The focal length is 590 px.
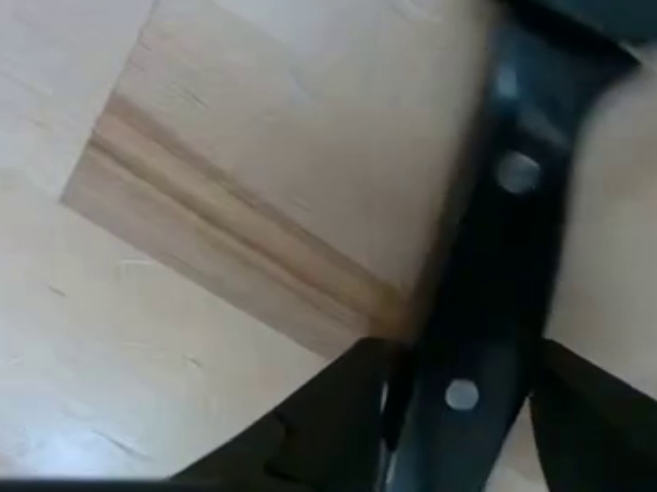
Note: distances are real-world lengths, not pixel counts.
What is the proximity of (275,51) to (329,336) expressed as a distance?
0.051 meters

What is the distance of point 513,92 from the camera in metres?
0.090

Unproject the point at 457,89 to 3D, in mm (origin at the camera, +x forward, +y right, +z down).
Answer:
(95, 21, -26)

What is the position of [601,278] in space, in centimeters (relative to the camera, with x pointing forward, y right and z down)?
(10.0, 4.9, 0.6)

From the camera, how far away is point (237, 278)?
109 millimetres

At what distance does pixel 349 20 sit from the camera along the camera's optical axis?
0.309 ft

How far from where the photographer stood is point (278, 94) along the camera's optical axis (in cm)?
9.9

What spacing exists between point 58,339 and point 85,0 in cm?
6.0

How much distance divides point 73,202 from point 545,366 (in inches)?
3.35

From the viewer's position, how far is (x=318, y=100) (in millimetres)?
98

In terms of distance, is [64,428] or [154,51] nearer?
[154,51]

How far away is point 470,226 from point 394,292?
2.0 cm

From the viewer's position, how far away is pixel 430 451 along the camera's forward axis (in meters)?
0.104

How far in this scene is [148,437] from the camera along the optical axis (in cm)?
12.0

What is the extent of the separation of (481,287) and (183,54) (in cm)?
6.2

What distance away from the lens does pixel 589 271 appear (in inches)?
3.95

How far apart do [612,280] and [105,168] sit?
0.091 m

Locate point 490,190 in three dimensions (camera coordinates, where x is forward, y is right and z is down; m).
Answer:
(0.093, 0.026, -0.009)

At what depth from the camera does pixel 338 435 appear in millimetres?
68

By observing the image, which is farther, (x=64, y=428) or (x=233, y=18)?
(x=64, y=428)
